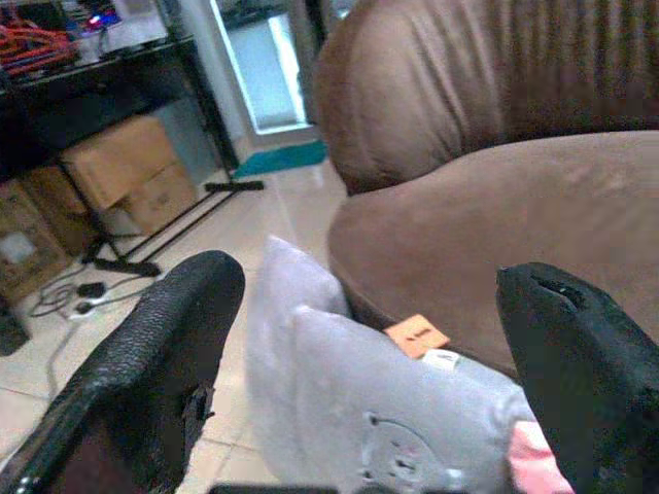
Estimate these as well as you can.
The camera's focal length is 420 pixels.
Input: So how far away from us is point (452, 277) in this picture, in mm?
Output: 449 millimeters
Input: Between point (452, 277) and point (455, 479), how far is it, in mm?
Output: 194 millimeters
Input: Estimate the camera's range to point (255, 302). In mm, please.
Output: 620 millimeters
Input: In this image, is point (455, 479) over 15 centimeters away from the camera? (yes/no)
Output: Yes
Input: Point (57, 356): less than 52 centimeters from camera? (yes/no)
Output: No
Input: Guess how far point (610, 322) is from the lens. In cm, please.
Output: 6.8 centimeters
